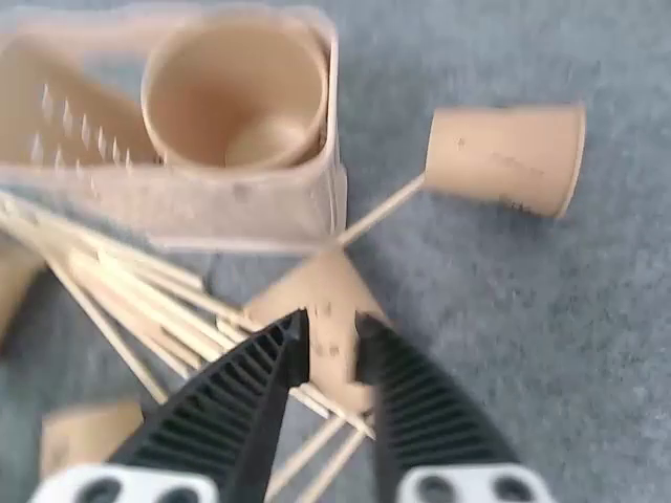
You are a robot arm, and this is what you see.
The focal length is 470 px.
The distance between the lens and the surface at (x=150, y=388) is 32 centimetres.
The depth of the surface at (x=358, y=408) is 30 centimetres.
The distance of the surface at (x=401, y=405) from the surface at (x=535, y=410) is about 25 centimetres.
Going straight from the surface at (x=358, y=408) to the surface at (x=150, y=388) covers 14 centimetres.
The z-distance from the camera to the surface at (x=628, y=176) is 32 centimetres.
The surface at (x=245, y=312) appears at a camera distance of 32 centimetres.
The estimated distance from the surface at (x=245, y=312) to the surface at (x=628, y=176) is 27 centimetres.
